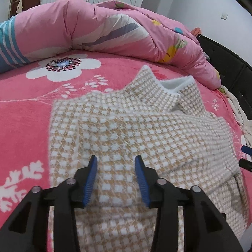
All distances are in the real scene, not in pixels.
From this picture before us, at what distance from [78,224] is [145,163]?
11.0cm

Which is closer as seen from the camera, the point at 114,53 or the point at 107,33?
the point at 107,33

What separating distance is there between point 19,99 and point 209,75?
0.89m

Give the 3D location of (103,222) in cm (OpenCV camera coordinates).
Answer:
(-2.2, 11.0, 10.2)

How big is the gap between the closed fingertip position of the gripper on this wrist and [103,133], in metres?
0.04

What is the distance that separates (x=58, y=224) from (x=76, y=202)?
0.02 m

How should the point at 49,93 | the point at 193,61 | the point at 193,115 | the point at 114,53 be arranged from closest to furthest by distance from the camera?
the point at 49,93
the point at 193,115
the point at 114,53
the point at 193,61

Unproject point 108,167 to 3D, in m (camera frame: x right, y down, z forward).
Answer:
(-0.019, 0.047, 0.129)

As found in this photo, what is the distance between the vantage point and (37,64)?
0.31m

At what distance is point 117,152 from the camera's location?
0.14 metres

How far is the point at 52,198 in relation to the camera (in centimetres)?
5.7

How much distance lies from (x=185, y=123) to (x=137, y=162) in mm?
144

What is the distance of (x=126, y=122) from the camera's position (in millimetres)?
173

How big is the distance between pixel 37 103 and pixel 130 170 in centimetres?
22.5

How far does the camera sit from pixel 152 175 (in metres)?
0.09

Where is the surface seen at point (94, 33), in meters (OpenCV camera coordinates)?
(-0.111, -0.361, 0.347)

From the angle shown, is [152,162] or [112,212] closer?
[112,212]

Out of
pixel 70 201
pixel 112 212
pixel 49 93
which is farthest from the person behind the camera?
pixel 49 93

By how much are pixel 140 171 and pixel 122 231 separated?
0.09 meters

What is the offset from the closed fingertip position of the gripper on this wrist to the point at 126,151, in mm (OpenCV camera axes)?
(14, -8, 19)

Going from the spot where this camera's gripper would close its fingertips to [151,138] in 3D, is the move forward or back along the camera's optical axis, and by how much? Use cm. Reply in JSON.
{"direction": "forward", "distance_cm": 4.1}

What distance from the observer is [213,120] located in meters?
0.28

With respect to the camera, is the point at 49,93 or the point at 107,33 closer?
the point at 49,93

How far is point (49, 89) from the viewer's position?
23.6 centimetres

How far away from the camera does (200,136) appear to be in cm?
19.2

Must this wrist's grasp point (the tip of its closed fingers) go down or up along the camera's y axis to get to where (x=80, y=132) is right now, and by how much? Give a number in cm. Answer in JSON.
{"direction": "up", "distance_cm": 3.2}

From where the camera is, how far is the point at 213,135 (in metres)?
0.22
